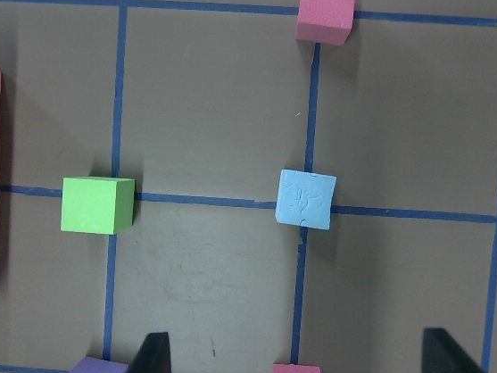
1. Judging by the image, how wide do you think the block near x=305, y=193 is?
58 millimetres
2. Report the depth value at the block near x=305, y=193.
454 millimetres
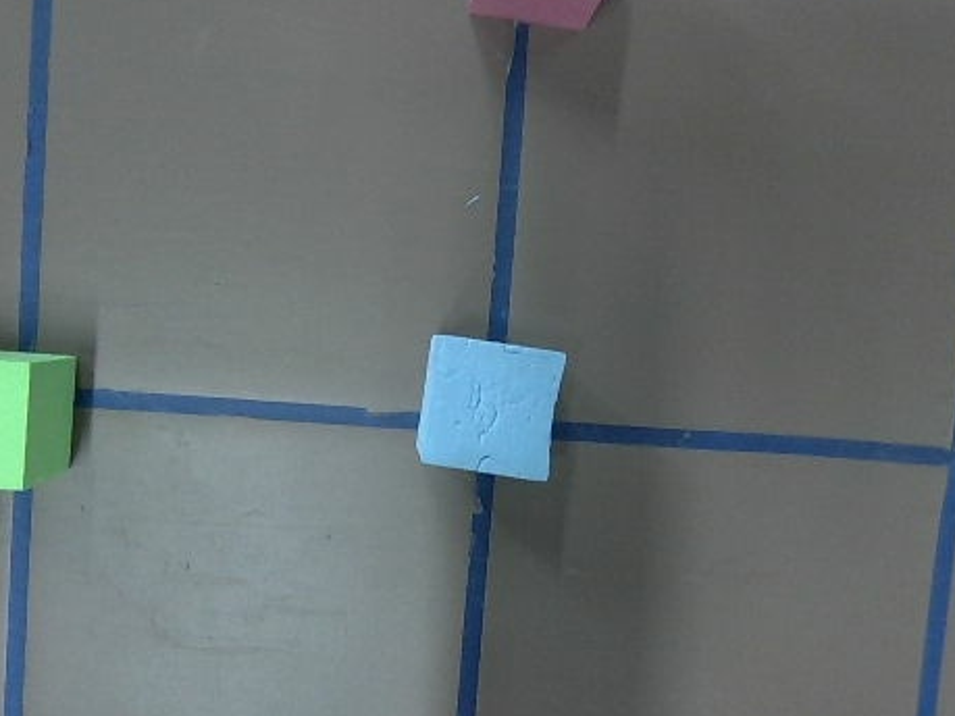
3. Report the depth value at the block near x=489, y=396.
435 millimetres
